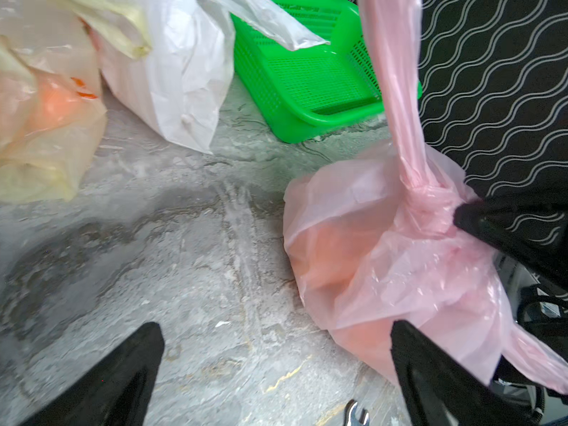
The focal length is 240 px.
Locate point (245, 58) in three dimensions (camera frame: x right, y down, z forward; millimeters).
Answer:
(-61, -229, 364)

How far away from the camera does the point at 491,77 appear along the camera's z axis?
1.613 feet

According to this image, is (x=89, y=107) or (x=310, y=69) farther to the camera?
(x=310, y=69)

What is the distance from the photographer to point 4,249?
8.32 inches

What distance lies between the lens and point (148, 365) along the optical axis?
0.294 ft

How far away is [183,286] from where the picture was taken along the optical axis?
261 mm

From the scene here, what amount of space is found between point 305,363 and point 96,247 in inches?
10.05

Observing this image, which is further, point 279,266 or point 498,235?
point 279,266

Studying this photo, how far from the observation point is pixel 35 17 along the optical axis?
17.5cm

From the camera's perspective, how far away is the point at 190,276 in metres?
0.27

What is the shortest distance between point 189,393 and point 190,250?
129mm

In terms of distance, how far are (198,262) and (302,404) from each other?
18.4 centimetres

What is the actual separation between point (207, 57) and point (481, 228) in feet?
0.94

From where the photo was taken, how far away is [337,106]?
505mm

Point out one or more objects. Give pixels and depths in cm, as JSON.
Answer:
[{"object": "knot", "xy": [427, 205], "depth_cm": 17.7}]

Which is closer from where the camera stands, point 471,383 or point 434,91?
point 471,383

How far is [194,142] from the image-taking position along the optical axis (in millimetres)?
279

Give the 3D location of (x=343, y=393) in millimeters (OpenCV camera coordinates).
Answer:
(70, 198, 290)
